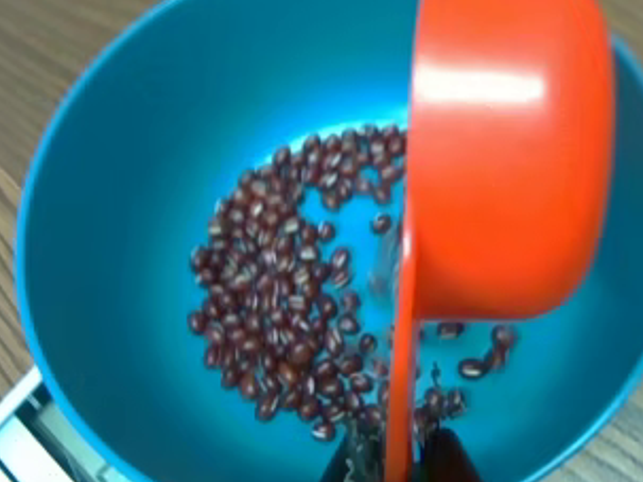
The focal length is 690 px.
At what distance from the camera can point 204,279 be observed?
0.758 ft

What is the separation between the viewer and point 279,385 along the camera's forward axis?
0.699 feet

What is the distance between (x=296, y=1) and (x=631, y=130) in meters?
0.114

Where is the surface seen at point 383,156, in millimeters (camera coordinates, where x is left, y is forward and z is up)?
(-22, 241, 30)

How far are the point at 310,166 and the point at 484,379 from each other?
3.71 inches

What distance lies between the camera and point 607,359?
6.43 inches

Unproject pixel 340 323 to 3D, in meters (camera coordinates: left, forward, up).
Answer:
(-0.007, 0.220, -0.026)

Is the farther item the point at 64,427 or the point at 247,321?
the point at 64,427

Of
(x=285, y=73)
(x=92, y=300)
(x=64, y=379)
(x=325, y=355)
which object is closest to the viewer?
(x=64, y=379)

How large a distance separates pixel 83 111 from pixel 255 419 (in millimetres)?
100

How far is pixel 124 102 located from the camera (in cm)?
21.1

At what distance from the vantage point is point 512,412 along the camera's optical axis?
199mm

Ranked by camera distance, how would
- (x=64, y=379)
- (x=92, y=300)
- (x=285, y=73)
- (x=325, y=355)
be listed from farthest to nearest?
(x=285, y=73) > (x=325, y=355) > (x=92, y=300) > (x=64, y=379)

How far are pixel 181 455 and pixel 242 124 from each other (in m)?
0.116

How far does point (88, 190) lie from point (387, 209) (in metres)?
0.093

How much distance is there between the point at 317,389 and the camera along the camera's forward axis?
21.1 cm

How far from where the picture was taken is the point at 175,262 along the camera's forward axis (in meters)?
0.233

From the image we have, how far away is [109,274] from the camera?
0.207 m

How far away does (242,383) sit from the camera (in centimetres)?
21.5

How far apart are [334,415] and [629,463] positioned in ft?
0.345

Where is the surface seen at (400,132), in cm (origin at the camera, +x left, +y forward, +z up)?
(-2.9, 24.4, 3.9)

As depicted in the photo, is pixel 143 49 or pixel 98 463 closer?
pixel 143 49

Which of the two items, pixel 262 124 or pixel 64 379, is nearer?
pixel 64 379
